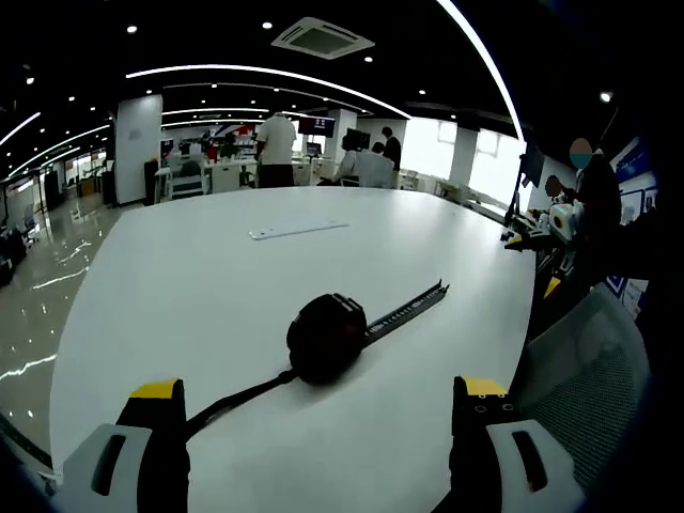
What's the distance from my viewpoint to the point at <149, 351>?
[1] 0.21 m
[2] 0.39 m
[1] 0.21 m

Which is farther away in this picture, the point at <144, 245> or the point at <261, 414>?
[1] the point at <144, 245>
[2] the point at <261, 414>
[1] the point at <144, 245>

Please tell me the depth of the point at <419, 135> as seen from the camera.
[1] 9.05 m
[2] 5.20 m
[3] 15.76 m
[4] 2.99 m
[2] 5.20 m

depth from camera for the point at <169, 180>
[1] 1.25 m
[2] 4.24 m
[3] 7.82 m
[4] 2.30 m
[4] 2.30 m

